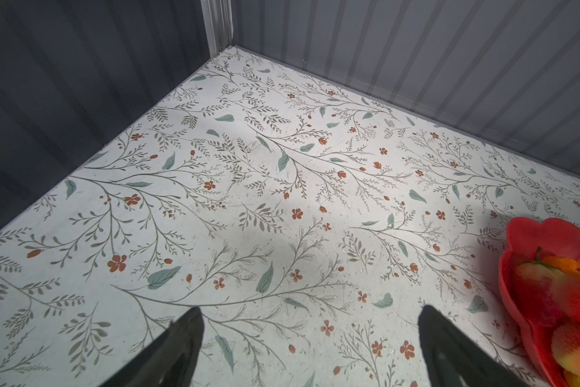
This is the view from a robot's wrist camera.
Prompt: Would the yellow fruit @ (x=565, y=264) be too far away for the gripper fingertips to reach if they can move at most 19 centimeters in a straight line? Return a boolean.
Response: true

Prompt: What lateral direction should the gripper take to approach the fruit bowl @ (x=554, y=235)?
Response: right

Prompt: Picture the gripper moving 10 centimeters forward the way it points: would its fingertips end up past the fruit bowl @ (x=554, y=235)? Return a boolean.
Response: false

